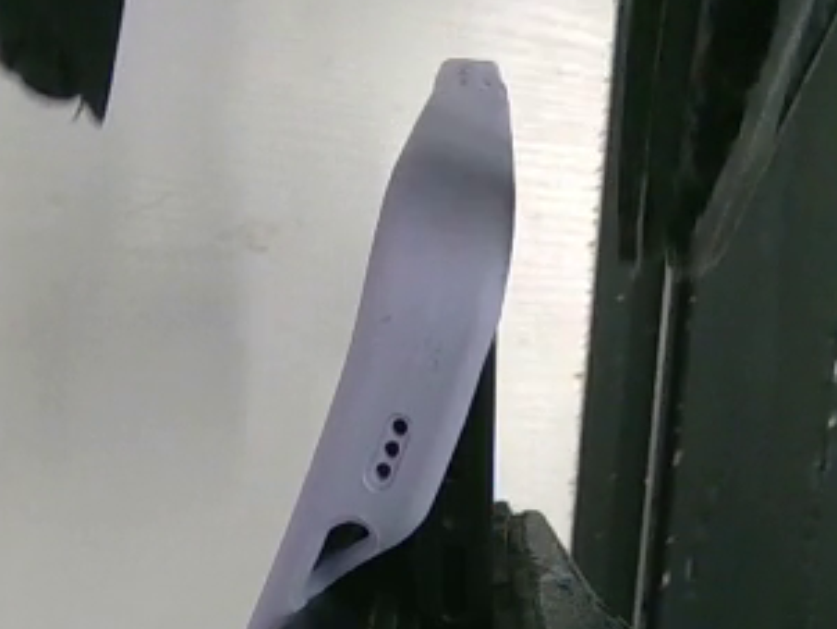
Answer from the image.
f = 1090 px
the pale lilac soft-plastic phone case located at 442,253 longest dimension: 5.4 centimeters.
